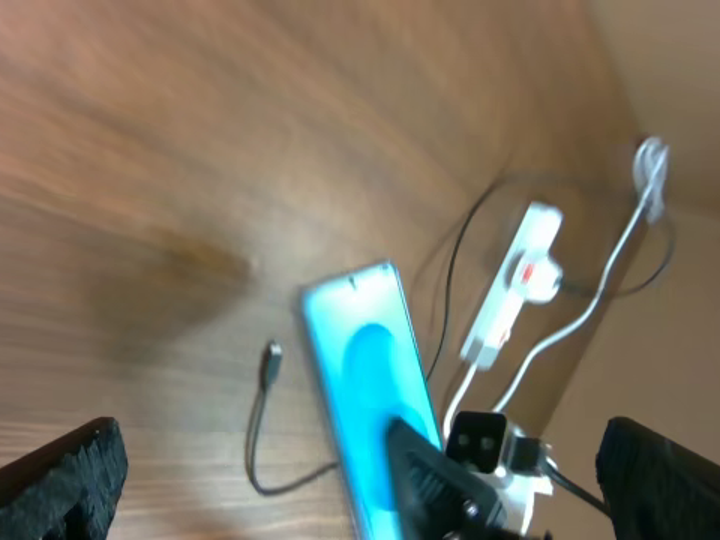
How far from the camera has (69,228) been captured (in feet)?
0.860

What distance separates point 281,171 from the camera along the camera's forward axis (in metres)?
0.336

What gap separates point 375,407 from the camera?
234 mm

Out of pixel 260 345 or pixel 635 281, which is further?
pixel 635 281

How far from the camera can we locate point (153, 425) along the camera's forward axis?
34.0 cm

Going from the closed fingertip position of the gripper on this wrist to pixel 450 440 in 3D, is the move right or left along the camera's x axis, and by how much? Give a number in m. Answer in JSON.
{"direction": "right", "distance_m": 0.060}

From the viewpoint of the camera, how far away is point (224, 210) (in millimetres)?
318

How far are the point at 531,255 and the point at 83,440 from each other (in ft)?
1.735

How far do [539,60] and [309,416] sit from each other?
0.414m

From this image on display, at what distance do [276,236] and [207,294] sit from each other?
0.063m

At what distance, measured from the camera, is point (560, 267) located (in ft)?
2.273

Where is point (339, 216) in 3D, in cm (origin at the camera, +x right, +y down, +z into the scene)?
(-1.6, -4.2, 38.4)

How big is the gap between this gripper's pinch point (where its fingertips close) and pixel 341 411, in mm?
128

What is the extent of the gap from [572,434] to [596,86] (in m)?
0.602

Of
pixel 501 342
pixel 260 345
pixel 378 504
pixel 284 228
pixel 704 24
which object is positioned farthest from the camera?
pixel 501 342

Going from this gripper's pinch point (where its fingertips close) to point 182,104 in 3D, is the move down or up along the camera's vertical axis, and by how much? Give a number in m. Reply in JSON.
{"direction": "up", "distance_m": 0.128}

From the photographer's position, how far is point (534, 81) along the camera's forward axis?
1.613 feet

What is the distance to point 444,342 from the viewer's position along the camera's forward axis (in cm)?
55.6

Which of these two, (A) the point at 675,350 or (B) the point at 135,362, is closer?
(B) the point at 135,362

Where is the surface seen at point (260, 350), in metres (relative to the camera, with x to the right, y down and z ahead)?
(-0.078, 0.062, 0.380)

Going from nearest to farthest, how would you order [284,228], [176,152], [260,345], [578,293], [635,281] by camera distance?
[176,152] → [284,228] → [260,345] → [578,293] → [635,281]

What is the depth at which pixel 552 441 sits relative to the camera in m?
0.886

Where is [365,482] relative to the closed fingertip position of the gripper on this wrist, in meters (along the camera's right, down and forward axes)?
(0.002, 0.068, 0.137)

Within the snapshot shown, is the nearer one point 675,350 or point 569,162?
point 569,162

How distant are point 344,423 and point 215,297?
0.157 meters

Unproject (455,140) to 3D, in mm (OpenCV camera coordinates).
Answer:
(87, -118, 443)

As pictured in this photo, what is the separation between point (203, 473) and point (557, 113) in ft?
1.662
